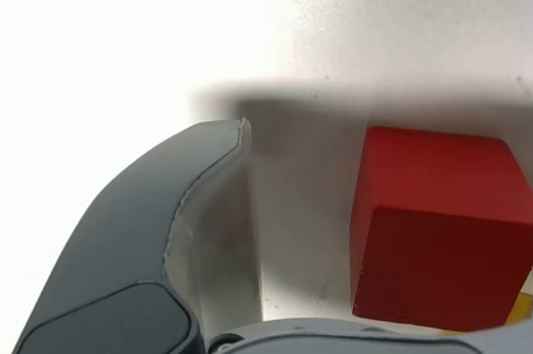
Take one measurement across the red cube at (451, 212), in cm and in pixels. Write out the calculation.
True span ≈ 5.4 cm
Edges: (435, 326), (462, 136)
Span in the image = √((462 - 435)² + (326 - 136)²) = 192 px
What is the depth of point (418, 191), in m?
0.12
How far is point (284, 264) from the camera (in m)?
0.19
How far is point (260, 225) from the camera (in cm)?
17.7
